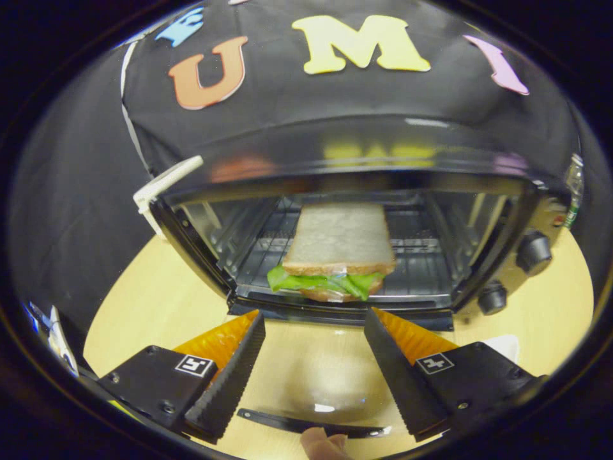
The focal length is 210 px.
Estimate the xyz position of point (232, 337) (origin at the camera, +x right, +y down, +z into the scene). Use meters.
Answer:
(-0.044, 0.072, 0.101)

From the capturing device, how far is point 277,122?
1.679ft

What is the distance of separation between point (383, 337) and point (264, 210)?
0.922 feet

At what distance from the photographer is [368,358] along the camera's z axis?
0.17 meters

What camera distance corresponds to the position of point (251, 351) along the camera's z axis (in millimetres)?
103

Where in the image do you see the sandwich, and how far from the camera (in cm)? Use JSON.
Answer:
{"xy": [336, 252], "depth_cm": 21.7}

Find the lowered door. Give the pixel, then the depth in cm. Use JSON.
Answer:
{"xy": [317, 384], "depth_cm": 16.2}

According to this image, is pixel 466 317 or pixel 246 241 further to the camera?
pixel 246 241

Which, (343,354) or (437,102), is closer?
(343,354)

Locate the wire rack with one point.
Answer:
(419, 268)

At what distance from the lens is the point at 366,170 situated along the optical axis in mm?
105

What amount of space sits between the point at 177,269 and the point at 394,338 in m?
0.47

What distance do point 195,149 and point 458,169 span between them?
768 mm

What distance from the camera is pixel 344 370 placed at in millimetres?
168

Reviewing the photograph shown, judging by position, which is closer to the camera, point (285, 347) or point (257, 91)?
point (285, 347)

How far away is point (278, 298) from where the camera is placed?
241mm

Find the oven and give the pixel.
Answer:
(355, 216)

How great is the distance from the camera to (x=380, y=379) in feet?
0.48

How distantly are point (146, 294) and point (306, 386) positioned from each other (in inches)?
16.93

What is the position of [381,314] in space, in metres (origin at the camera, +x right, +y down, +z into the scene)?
(0.052, 0.066, 0.126)

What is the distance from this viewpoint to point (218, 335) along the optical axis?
0.10 meters
